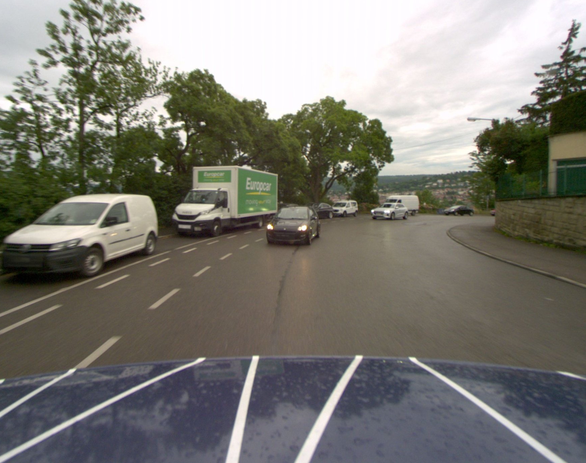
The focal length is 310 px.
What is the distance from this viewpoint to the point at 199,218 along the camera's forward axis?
12.6 meters

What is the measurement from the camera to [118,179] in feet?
42.3

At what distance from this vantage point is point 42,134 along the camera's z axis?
13.6 meters

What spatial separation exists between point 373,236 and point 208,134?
11.4 m

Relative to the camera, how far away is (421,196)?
6817cm

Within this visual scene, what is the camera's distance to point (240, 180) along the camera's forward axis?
1475 cm

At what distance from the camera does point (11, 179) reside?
366 inches

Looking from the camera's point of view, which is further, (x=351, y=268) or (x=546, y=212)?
(x=546, y=212)

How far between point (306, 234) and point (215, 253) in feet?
12.6

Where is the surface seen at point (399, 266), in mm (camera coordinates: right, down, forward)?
(3119, 1003, 9840)

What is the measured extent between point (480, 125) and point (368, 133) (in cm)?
1049

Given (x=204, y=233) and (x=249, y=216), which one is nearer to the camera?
(x=204, y=233)

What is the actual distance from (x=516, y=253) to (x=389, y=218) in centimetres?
1755

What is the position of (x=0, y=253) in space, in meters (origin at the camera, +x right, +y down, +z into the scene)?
(-5.70, 0.44, 5.34)

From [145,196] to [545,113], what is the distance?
3239cm

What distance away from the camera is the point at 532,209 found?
44.4ft

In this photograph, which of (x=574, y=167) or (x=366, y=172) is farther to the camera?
(x=366, y=172)

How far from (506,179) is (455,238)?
4071mm

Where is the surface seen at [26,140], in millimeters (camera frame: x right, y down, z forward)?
(-11111, -3725, 11159)

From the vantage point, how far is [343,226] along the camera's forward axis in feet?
84.4

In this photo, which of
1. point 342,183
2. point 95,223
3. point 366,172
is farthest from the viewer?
point 342,183

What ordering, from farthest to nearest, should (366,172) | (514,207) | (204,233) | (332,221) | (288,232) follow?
(366,172) → (332,221) → (514,207) → (204,233) → (288,232)

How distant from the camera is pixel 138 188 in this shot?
15.3 meters
